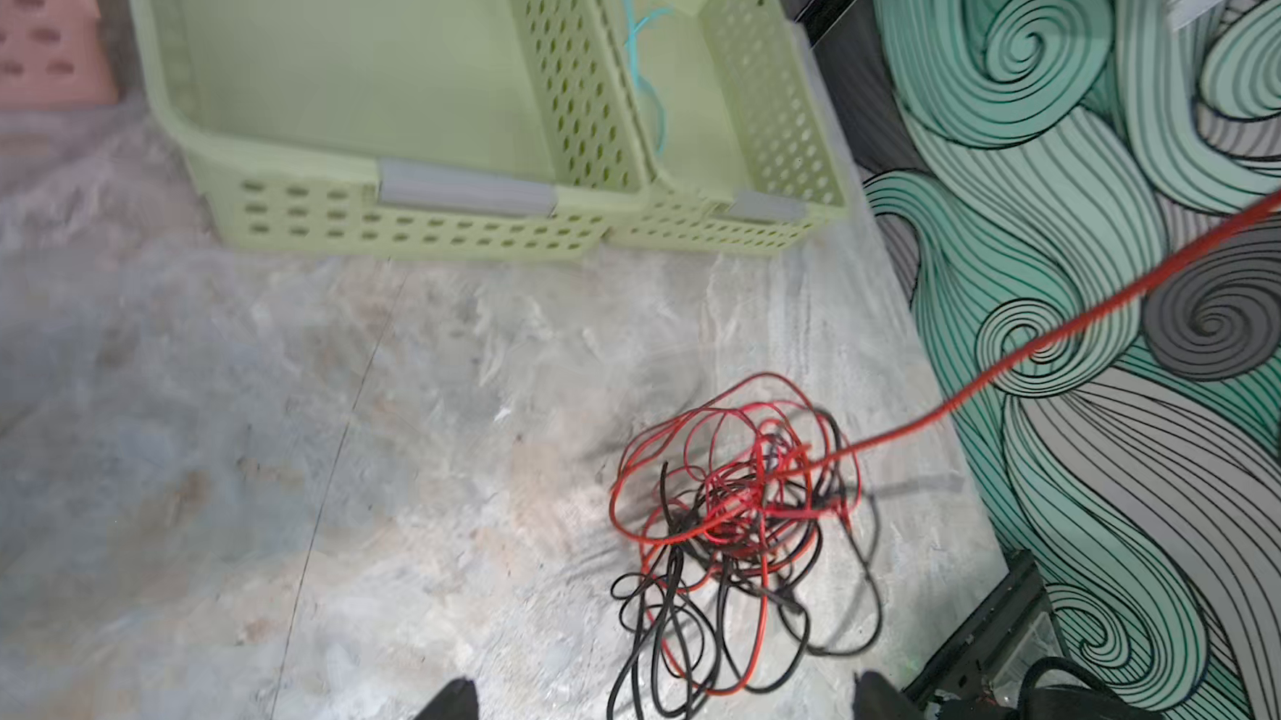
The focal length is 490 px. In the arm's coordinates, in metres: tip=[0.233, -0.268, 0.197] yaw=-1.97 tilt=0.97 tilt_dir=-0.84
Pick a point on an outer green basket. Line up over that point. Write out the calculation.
Outer green basket: at (387, 111)
Going straight down, the gripper lands at: (457, 657)
Error right in the picture ≈ -0.084 m
Error up in the picture ≈ 0.284 m
Picture right, in the arm's axes = (cos(yaw), sin(yaw)) = (cos(-1.97), sin(-1.97)) = (-0.389, -0.921)
Picture up, in the arm's axes = (-sin(yaw), cos(yaw)) = (0.921, -0.389)
Move = error right × picture right + error up × picture up = -0.084 × (-0.389, -0.921) + 0.284 × (0.921, -0.389) = (0.294, -0.033) m
New position = tip + move = (0.233, -0.268) + (0.294, -0.033) = (0.527, -0.301) m
Length of the move = √(0.294² + (-0.033)²) = 0.296 m
Lined up already (within 0.02 m)? 0.296 ≥ 0.02, so no
